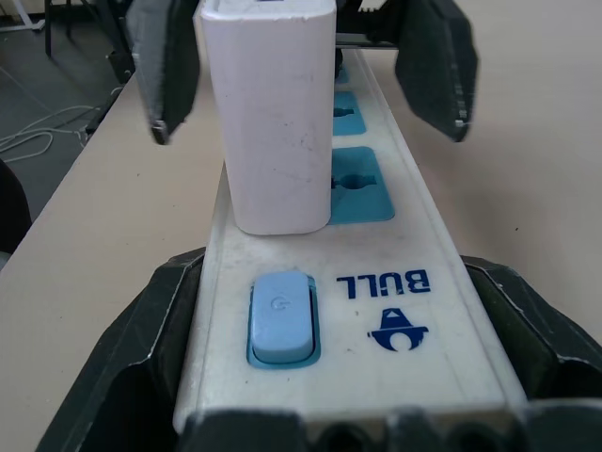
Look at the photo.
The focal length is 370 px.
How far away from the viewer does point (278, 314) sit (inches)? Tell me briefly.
Point (278, 314) lies at roughly 2.7 in from the camera.
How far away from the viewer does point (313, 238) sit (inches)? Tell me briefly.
Point (313, 238) lies at roughly 3.4 in from the camera.
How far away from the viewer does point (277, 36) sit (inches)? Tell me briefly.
Point (277, 36) lies at roughly 2.6 in from the camera.
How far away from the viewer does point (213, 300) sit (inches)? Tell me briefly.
Point (213, 300) lies at roughly 2.9 in from the camera.
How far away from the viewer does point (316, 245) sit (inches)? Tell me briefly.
Point (316, 245) lies at roughly 3.3 in from the camera.
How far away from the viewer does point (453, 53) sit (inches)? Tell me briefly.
Point (453, 53) lies at roughly 3.3 in from the camera.
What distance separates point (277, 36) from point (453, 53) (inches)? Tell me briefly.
distance from point (277, 36) to point (453, 53) is roughly 1.8 in
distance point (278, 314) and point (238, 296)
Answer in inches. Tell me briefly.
The distance from point (278, 314) to point (238, 296) is 0.4 in.
